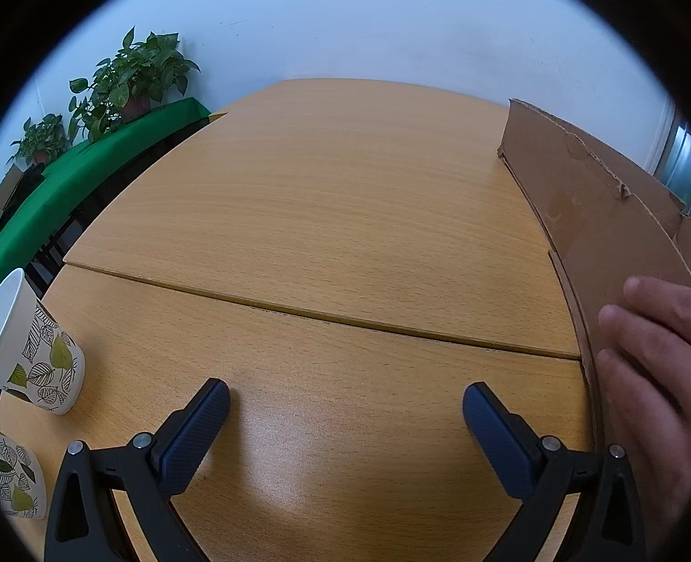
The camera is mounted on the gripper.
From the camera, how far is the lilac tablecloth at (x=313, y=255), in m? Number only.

Not in the image

